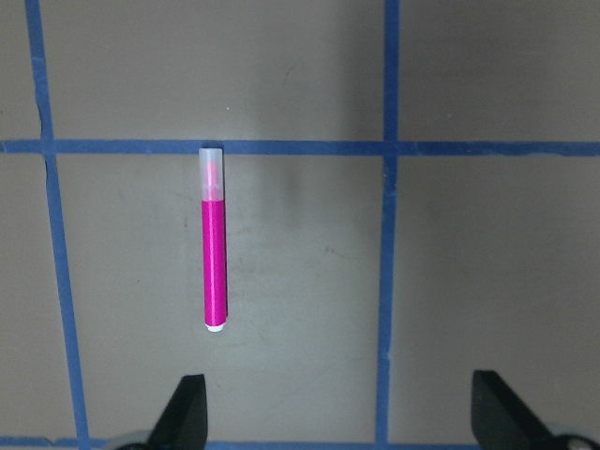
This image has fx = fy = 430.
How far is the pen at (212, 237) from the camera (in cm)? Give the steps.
True size ≈ 13.3 cm
Edge pixels: (210, 148), (216, 331)
Size in the image = √((216 − 210)² + (331 − 148)²) = 183 px
Depth = focal length × true size / size in the image = 430 × 13.3 / 183 = 31.3 cm
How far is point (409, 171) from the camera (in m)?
0.305
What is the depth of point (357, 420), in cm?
34.9
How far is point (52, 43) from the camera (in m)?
0.289
